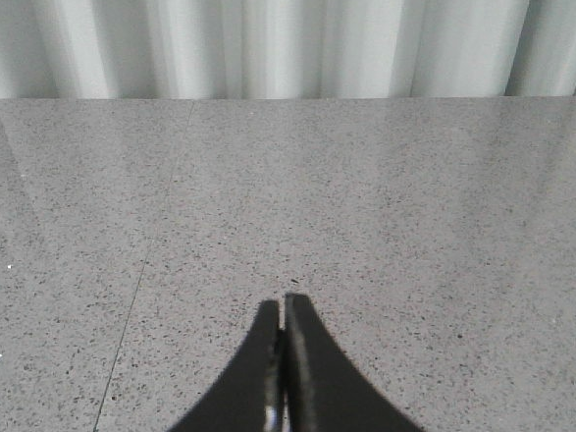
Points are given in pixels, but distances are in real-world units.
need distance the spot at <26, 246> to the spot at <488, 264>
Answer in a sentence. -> The 3D distance between the spot at <26, 246> and the spot at <488, 264> comes to 39.0 cm.
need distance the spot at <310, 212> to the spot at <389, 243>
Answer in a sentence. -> The 3D distance between the spot at <310, 212> and the spot at <389, 243> comes to 7.9 cm.
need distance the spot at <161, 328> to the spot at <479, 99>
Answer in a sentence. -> The 3D distance between the spot at <161, 328> and the spot at <479, 99> comes to 54.1 cm.
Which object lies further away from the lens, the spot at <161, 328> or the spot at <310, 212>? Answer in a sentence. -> Of the spot at <161, 328> and the spot at <310, 212>, the one with the larger depth is the spot at <310, 212>.
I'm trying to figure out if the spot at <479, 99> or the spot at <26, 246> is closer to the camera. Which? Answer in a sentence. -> Between the spot at <479, 99> and the spot at <26, 246>, the lens is nearest to the spot at <26, 246>.
